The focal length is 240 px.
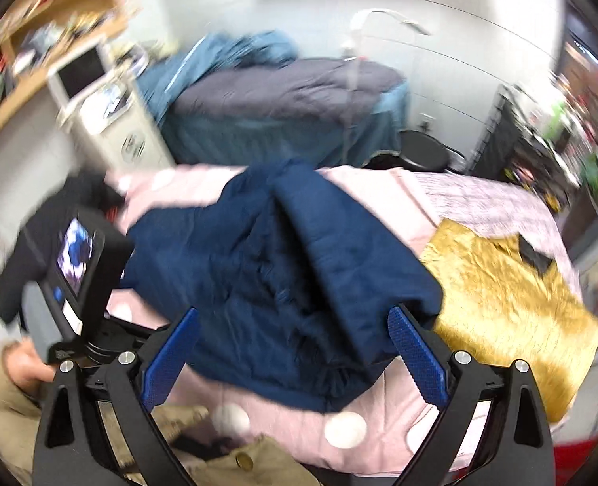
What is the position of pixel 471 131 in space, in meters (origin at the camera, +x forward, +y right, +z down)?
(1.052, 1.020, -0.647)

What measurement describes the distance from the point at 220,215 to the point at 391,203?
370mm

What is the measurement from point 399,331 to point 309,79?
3.391 ft

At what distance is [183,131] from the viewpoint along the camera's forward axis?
122.7 cm

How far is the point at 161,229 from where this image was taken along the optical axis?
0.511 meters

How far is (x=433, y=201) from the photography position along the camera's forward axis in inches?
19.56

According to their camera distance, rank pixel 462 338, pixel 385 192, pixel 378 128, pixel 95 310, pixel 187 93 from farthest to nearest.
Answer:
1. pixel 187 93
2. pixel 378 128
3. pixel 385 192
4. pixel 462 338
5. pixel 95 310

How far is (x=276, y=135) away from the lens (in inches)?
37.38

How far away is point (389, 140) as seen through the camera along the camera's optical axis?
910 millimetres

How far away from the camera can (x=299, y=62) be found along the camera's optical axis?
3.636 ft

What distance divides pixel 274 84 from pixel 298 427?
1162mm

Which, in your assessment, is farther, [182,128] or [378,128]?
[182,128]

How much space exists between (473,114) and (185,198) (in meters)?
1.477

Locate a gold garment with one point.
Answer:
(504,306)

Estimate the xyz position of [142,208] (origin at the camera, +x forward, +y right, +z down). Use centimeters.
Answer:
(59.7, -45.3, -10.0)

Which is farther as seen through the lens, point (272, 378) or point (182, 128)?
point (182, 128)

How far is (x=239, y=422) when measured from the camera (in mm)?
308

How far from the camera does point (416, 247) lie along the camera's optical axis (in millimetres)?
442
